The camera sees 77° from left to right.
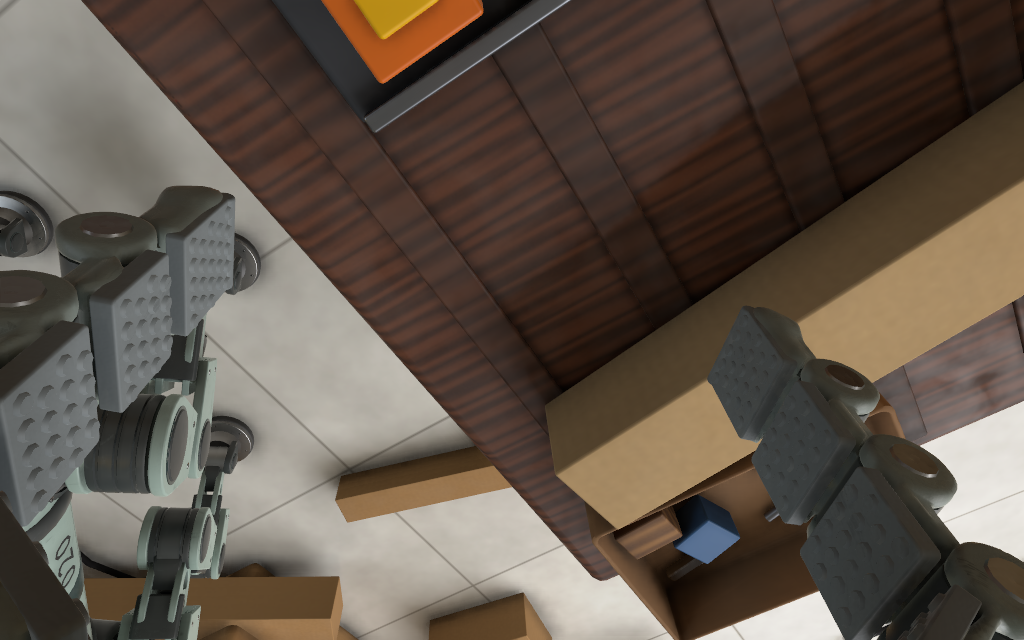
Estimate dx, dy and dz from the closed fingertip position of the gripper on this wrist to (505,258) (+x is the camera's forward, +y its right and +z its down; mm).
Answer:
(253, 0, -33)

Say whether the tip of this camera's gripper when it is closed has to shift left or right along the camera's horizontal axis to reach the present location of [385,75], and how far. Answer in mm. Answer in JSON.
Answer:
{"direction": "left", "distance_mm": 46}

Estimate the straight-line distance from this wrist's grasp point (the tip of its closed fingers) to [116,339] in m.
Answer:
0.08

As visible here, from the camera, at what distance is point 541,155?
0.37 m

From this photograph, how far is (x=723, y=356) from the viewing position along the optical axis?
156 mm

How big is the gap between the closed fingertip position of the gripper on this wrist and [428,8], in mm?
147

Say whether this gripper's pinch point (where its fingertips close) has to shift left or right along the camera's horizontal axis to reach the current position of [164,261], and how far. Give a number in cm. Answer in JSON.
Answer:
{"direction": "left", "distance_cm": 5.5}

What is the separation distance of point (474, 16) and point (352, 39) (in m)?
0.05

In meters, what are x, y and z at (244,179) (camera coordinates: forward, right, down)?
(0.369, -0.155, -0.081)

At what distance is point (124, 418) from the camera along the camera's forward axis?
0.55 m

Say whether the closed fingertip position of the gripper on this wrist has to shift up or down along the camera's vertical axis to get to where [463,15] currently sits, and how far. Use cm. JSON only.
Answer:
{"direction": "up", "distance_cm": 11.0}

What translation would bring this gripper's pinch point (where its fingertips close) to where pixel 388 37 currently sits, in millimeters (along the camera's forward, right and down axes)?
(97, -43, -103)

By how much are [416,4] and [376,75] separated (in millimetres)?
32

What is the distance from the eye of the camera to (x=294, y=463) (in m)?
1.14

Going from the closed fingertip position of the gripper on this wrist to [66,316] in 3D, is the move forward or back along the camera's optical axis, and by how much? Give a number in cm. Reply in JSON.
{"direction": "back", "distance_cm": 5.9}

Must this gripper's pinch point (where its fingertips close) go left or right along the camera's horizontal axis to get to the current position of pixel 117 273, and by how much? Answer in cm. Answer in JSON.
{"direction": "left", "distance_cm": 5.7}

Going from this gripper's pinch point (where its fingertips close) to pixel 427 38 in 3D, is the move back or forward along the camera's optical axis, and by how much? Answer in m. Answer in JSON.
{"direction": "forward", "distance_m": 0.098}

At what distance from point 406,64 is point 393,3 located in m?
0.02

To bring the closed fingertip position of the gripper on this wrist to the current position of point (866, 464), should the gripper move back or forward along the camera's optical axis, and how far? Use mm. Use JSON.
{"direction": "back", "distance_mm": 40}

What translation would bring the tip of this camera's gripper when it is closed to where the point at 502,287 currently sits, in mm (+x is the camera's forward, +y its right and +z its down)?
(263, -2, -15)
